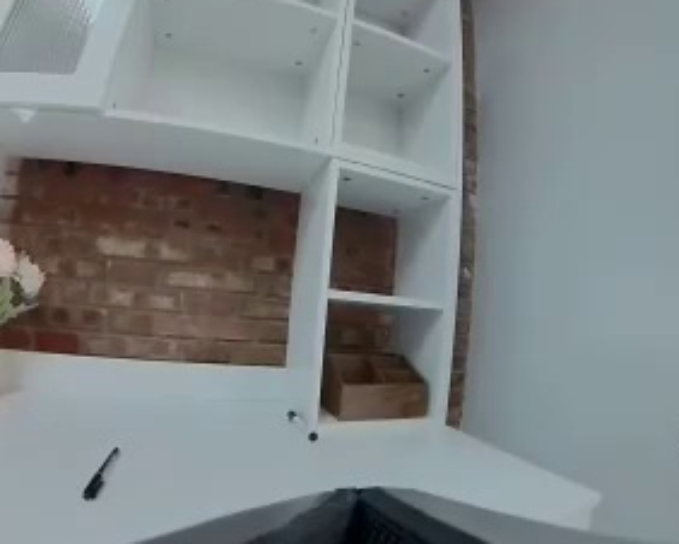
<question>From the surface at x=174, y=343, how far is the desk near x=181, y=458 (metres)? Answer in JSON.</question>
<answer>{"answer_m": 0.432}</answer>
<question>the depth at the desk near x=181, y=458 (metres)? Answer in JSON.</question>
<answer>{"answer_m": 0.433}</answer>
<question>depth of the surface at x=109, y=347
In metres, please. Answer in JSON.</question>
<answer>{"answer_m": 0.762}</answer>
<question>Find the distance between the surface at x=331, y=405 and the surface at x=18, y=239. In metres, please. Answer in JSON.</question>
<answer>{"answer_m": 0.818}</answer>
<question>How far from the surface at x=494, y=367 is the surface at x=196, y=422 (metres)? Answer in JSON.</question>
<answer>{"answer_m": 0.824}</answer>
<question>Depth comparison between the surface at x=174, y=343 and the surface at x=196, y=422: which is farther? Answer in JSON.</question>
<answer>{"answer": "surface at x=174, y=343"}</answer>
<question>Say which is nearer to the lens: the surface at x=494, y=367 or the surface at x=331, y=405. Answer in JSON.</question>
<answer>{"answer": "surface at x=331, y=405"}</answer>
